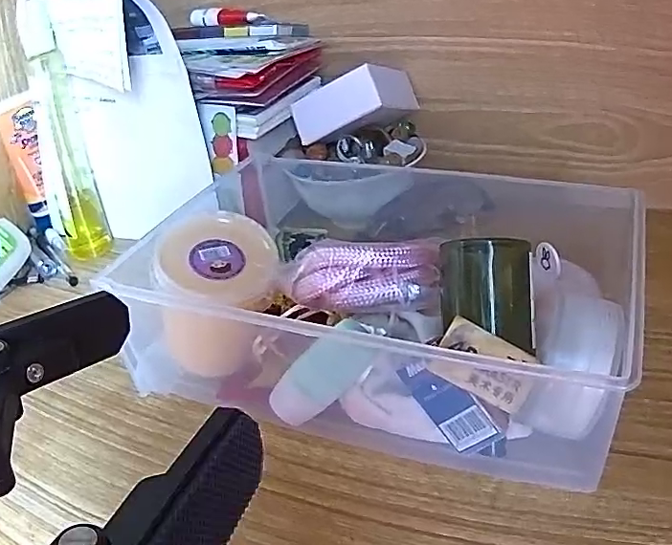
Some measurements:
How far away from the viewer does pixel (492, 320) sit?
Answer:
23.5 centimetres
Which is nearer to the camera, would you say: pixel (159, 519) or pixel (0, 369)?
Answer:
Pixel (159, 519)
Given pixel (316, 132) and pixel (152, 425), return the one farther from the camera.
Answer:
Pixel (316, 132)
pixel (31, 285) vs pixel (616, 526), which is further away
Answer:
Pixel (31, 285)
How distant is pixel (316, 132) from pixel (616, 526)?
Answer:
32.6 centimetres
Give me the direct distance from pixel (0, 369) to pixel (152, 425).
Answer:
19.5 centimetres
